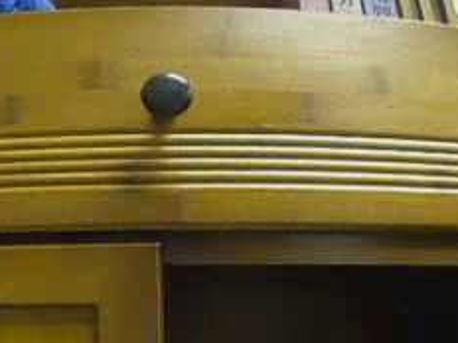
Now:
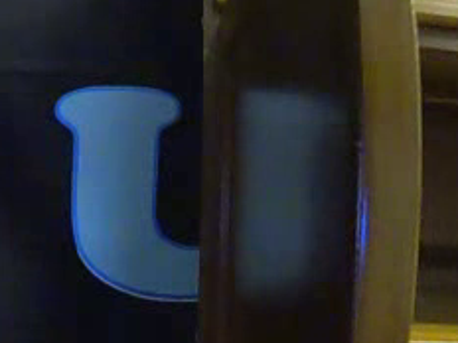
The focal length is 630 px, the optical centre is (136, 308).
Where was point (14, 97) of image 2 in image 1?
out of view
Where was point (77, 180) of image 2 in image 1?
out of view
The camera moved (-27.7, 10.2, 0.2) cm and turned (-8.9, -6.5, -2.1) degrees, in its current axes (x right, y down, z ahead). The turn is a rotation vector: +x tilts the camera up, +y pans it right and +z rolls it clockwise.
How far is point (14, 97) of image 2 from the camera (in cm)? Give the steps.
In image 1: out of view, so can't triangulate
Depth by eye ≈ 78.4 cm
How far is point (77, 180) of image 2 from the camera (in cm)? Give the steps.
In image 1: out of view, so can't triangulate
Depth by eye ≈ 81.5 cm
